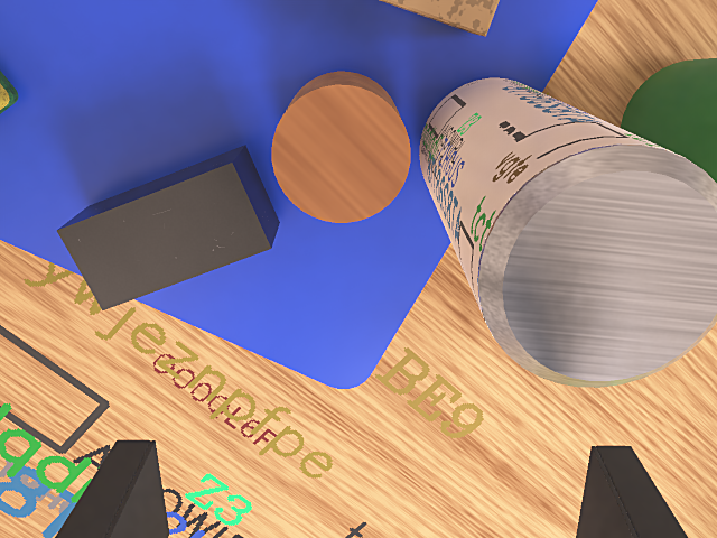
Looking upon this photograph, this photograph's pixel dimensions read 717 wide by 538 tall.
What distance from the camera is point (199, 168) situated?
0.242 m

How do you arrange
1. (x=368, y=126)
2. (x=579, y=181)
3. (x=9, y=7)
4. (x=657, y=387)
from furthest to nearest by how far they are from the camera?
(x=657, y=387) → (x=9, y=7) → (x=368, y=126) → (x=579, y=181)

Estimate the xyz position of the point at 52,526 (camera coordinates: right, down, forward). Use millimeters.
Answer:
(-147, 123, 322)

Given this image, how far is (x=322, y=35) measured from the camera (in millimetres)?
242

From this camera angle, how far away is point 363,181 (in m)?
0.216

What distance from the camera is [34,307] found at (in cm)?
28.0

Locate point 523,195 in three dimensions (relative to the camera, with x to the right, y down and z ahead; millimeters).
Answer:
(32, -14, 129)

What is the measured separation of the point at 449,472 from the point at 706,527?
131 millimetres

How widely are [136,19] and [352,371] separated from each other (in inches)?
6.42

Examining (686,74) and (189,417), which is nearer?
(686,74)

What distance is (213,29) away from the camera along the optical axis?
0.241m

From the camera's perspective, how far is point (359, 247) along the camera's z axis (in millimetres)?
272

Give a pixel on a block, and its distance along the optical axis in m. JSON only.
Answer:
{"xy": [171, 229], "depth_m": 0.235}

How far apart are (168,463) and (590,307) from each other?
235 millimetres

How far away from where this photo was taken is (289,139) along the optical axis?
0.691 ft

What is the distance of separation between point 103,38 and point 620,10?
0.609 ft

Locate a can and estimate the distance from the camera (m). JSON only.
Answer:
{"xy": [573, 233], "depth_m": 0.129}

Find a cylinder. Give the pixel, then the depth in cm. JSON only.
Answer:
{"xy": [341, 148], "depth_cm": 21.2}

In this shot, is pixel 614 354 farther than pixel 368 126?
No

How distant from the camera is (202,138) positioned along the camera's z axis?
0.255m
